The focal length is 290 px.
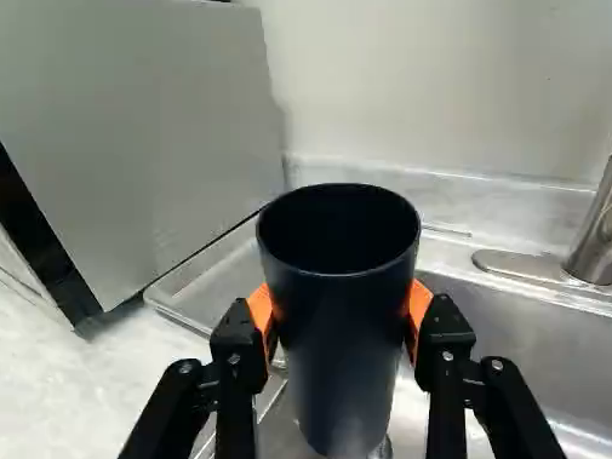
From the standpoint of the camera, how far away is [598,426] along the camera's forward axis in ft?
1.070

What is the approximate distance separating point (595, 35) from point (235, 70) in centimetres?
45.2

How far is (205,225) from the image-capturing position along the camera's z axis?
42.8cm

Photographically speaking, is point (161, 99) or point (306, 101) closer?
point (161, 99)

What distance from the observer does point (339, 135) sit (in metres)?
0.531

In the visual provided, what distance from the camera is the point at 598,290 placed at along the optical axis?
301 millimetres

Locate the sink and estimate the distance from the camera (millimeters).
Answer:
[522, 336], 347 millimeters

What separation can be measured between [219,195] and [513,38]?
17.52 inches

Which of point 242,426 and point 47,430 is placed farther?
point 47,430

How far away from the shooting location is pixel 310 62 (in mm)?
498

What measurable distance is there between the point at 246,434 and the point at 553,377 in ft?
1.445

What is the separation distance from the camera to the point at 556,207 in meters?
0.375

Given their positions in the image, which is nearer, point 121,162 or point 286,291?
point 286,291

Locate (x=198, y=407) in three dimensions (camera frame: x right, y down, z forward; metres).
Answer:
(-0.042, 0.070, 0.118)

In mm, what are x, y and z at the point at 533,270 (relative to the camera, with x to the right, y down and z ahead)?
(297, 54, 346)

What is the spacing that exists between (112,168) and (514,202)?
51.5 cm

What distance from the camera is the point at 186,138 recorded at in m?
0.375

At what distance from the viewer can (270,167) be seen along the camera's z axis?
1.696ft
